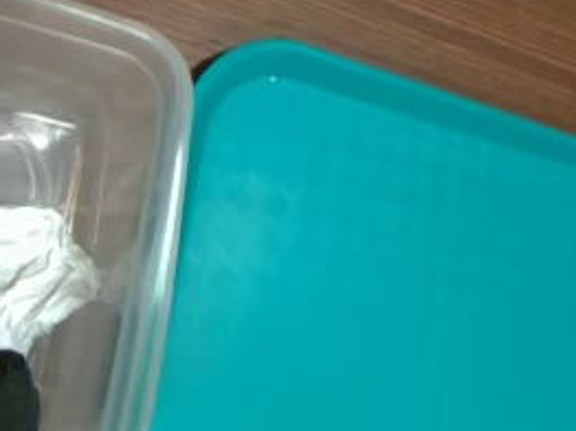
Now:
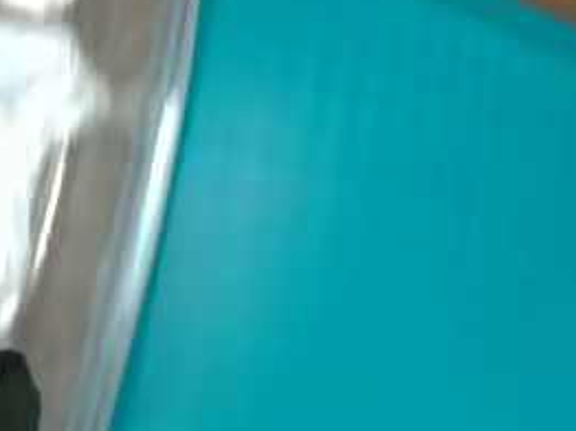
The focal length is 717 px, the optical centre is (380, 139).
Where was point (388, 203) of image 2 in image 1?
[377, 323]
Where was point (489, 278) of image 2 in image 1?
[479, 389]
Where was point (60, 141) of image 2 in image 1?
[49, 324]
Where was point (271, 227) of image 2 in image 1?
[261, 358]
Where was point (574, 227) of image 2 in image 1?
[564, 329]
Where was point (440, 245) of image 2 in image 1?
[430, 360]
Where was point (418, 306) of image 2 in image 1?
[408, 425]
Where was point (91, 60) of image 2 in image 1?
[81, 210]
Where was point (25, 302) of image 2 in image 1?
out of view
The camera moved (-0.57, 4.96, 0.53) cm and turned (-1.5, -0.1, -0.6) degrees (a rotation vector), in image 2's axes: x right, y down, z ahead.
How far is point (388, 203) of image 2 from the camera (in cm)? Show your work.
In image 1: (377, 323)
Lens distortion: small
Corrected for the turn = (377, 323) rotated by (1.5, 0.1, 0.6) degrees = (376, 303)
Parallax in y = 303 − 203 = 100 px
Pixels from centre = 303 − 139 = 164 px
Depth = (focal length × move down − pixels from centre × move ahead) ÷ parallax = (717 × 4.96 − 164 × 0.53) ÷ 100 = (3556.32 − 86.92) ÷ 100 = 3469.4 ÷ 100 = 34.7 cm
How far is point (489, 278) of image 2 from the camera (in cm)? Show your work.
In image 1: (479, 389)
Lens distortion: small
Corrected for the turn = (479, 389) rotated by (1.5, 0.1, 0.6) degrees = (477, 369)
Parallax in y = 369 − 278 = 91 px
Pixels from centre = 369 − 139 = 230 px
Depth = (focal length × move down − pixels from centre × move ahead) ÷ parallax = (717 × 4.96 − 230 × 0.53) ÷ 91 = (3556.32 − 121.9) ÷ 91 = 3434.42 ÷ 91 = 37.7 cm
